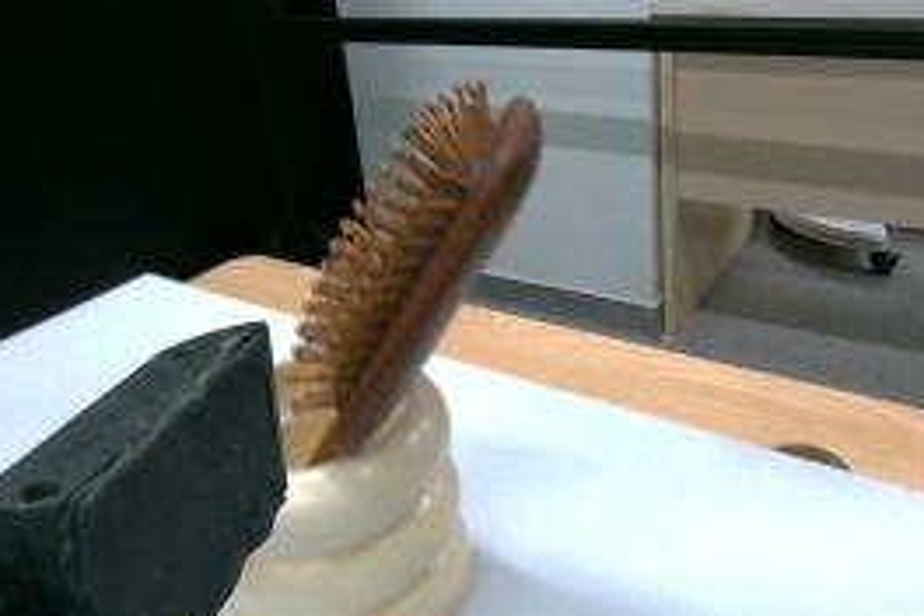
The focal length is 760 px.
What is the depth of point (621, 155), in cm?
149.2
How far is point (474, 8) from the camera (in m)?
1.488
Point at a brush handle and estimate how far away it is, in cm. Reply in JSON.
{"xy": [512, 155], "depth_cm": 21.0}
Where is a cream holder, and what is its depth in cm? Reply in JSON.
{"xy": [344, 596], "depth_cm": 26.7}
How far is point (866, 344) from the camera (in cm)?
157.3
